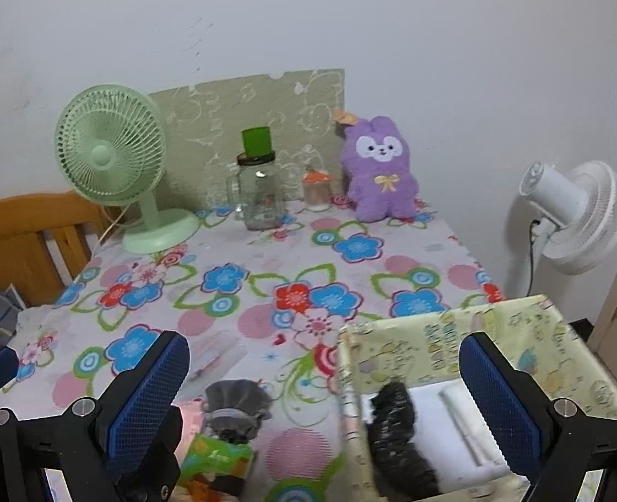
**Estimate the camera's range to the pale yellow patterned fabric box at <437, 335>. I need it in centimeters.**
It's about 26.0 cm away.

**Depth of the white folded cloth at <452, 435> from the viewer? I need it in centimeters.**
About 24.4 cm.

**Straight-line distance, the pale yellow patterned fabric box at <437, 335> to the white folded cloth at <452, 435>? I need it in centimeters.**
Around 9.4 cm, point to point.

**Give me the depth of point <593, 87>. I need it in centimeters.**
60.9 cm or so.

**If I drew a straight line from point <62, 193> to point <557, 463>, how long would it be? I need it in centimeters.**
Looks like 94.4 cm.

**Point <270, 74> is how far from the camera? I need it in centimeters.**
That's 62.2 cm.

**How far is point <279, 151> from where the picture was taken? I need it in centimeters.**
It's 70.4 cm away.

